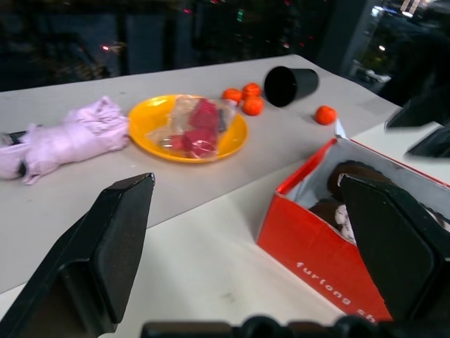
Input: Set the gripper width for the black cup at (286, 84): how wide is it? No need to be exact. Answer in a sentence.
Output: It's about 7 centimeters across.
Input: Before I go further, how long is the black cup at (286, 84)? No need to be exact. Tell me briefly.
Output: Roughly 11 centimeters at its longest.
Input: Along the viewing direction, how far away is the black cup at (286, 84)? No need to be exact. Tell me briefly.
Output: Roughly 59 centimeters from the viewpoint.
